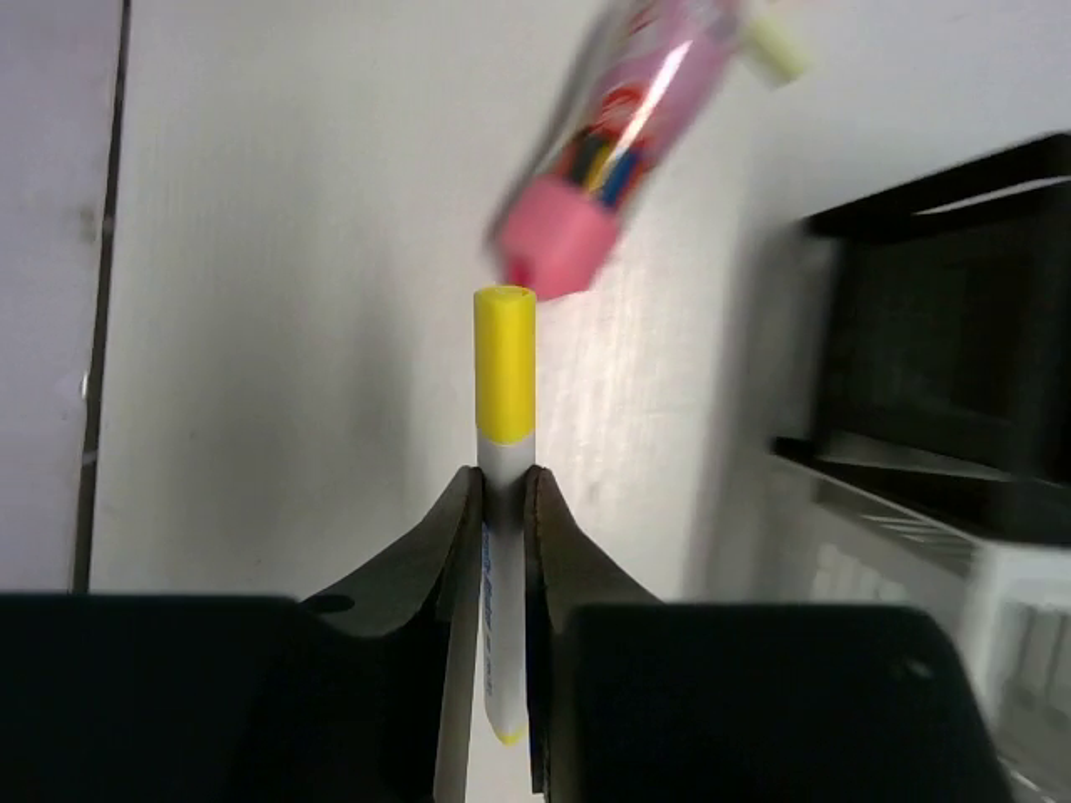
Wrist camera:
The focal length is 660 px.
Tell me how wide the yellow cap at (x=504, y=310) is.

1.2 cm

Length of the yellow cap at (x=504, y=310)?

3.2 cm

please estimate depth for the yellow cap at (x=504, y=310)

12.5 cm

